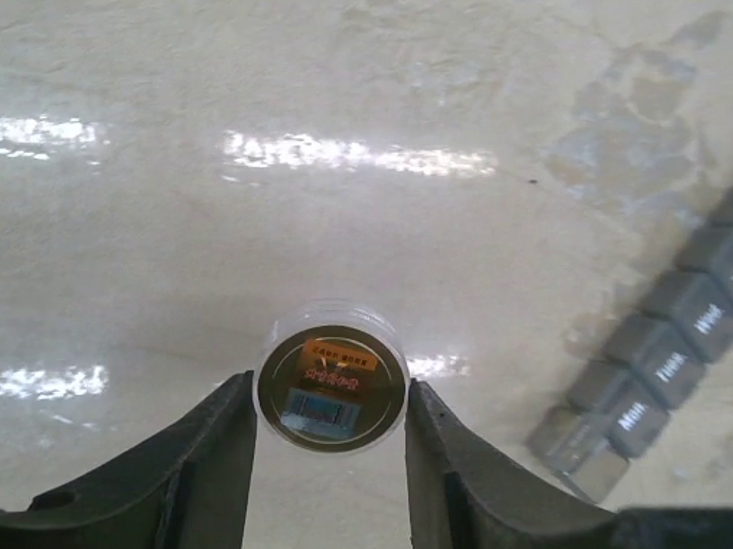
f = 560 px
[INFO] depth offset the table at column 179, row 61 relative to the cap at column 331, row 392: 6 cm
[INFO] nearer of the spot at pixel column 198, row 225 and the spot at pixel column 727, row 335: The spot at pixel column 198, row 225
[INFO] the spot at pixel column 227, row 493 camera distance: 7 cm
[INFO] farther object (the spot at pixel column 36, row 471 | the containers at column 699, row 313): The containers at column 699, row 313
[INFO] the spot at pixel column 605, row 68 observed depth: 25 cm
